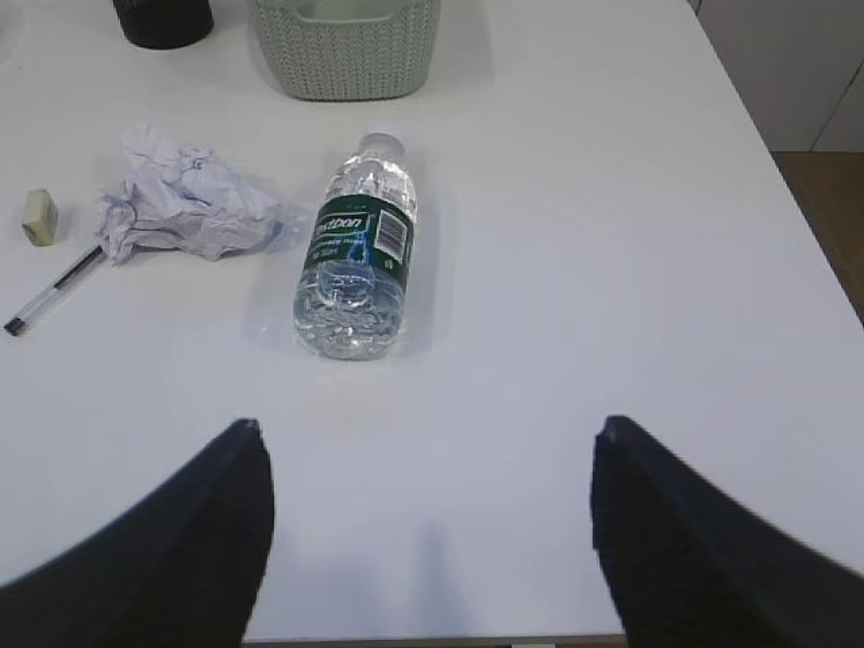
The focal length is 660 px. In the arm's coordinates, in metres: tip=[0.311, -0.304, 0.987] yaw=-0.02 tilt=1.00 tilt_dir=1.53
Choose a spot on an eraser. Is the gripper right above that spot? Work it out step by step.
Eraser: pixel (41, 209)
Going straight down, the gripper lands at: (408, 616)
Gap right in the image: about -0.238 m
Gap up in the image: about 0.245 m
Image right, in the arm's axes = (cos(yaw), sin(yaw)) = (cos(-0.02), sin(-0.02)) = (1.000, -0.020)
Image up, in the arm's axes = (-sin(yaw), cos(yaw)) = (0.020, 1.000)
Move = gap right * image right + gap up * image up = -0.238 * (1.000, -0.020) + 0.245 * (0.020, 1.000) = (-0.233, 0.250) m
Goal = tip + move = (0.311, -0.304) + (-0.233, 0.250) = (0.078, -0.054) m
Length of the move = sqrt((-0.233)^2 + 0.250^2) = 0.342 m
Lined up (within 0.02 m)? 0.342 >= 0.02, so no
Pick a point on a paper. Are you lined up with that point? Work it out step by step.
Paper: pixel (181, 201)
Going straight down, the gripper lands at: (408, 616)
Gap right in the image: about -0.138 m
Gap up in the image: about 0.226 m
Image right, in the arm's axes = (cos(yaw), sin(yaw)) = (cos(-0.02), sin(-0.02)) = (1.000, -0.020)
Image up, in the arm's axes = (-sin(yaw), cos(yaw)) = (0.020, 1.000)
Move = gap right * image right + gap up * image up = -0.138 * (1.000, -0.020) + 0.226 * (0.020, 1.000) = (-0.133, 0.229) m
Goal = tip + move = (0.311, -0.304) + (-0.133, 0.229) = (0.178, -0.075) m
Length of the move = sqrt((-0.133)^2 + 0.229^2) = 0.265 m
Lined up (within 0.02 m)? 0.265 >= 0.02, so no
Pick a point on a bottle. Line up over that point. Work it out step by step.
Bottle: pixel (348, 300)
Going straight down, the gripper lands at: (408, 616)
Gap right in the image: about -0.033 m
Gap up in the image: about 0.150 m
Image right, in the arm's axes = (cos(yaw), sin(yaw)) = (cos(-0.02), sin(-0.02)) = (1.000, -0.020)
Image up, in the arm's axes = (-sin(yaw), cos(yaw)) = (0.020, 1.000)
Move = gap right * image right + gap up * image up = -0.033 * (1.000, -0.020) + 0.150 * (0.020, 1.000) = (-0.030, 0.151) m
Goal = tip + move = (0.311, -0.304) + (-0.030, 0.151) = (0.281, -0.153) m
Length of the move = sqrt((-0.030)^2 + 0.151^2) = 0.154 m
Already lined up (within 0.02 m)? 0.154 >= 0.02, so no
